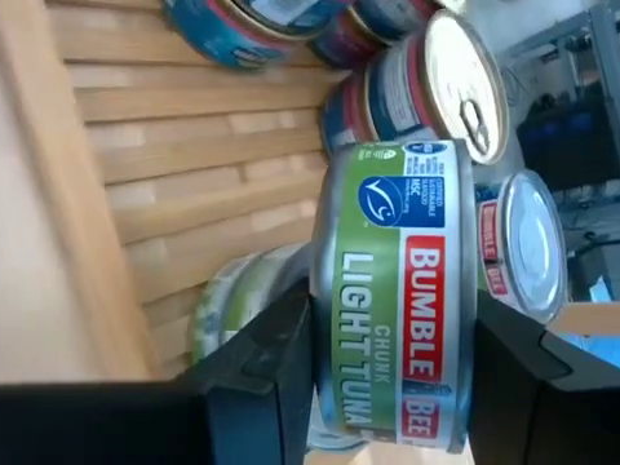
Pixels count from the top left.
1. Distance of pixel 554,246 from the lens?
23.1 centimetres
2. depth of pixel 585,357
6.3 centimetres
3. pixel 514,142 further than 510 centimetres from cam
No
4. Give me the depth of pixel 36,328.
16.5 centimetres
